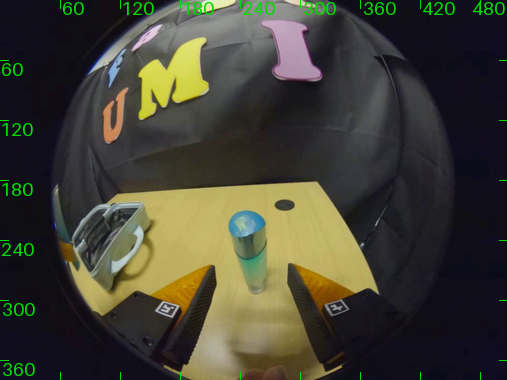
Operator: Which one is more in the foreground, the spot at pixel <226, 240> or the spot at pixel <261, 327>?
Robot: Looks like the spot at pixel <261, 327>.
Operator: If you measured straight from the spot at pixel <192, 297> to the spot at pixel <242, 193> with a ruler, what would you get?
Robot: Best guess: 21.1 in.
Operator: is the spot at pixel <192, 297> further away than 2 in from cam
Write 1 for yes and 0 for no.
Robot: 1
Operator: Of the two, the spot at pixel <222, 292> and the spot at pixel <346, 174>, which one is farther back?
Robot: Looks like the spot at pixel <346, 174>.
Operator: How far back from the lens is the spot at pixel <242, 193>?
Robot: I'd say 24.1 in.
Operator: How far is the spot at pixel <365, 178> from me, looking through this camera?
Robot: About 24.4 in.
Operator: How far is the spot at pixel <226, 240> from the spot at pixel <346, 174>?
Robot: ~21.0 in
